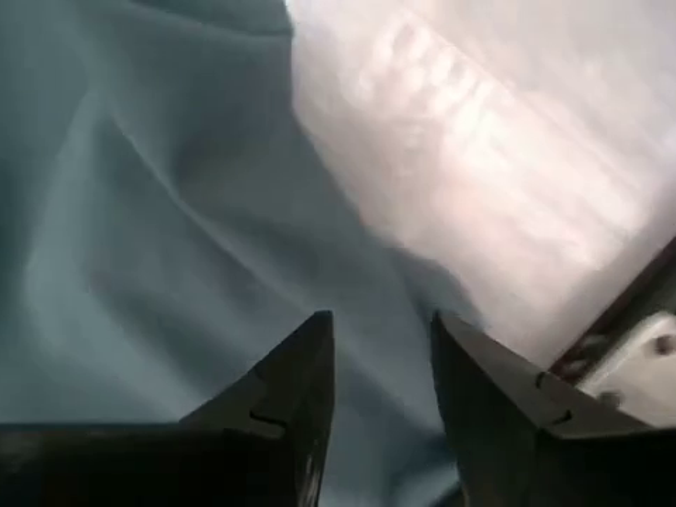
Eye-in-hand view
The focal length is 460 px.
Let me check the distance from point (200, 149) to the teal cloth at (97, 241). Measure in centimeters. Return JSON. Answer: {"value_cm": 5.3}
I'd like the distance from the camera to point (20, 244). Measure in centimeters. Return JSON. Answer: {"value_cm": 17.3}
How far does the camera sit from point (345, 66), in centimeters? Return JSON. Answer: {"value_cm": 15.3}
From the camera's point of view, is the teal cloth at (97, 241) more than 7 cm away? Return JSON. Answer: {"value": true}
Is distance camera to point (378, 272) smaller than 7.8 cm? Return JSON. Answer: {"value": false}
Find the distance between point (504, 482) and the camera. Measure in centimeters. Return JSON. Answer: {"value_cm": 6.7}
